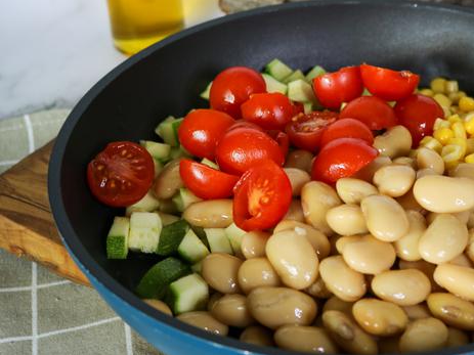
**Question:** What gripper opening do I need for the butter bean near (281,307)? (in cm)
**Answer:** ~1.6 cm

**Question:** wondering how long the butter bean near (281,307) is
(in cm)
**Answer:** ~2.8 cm

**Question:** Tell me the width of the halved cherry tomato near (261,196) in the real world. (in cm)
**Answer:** ~2.4 cm

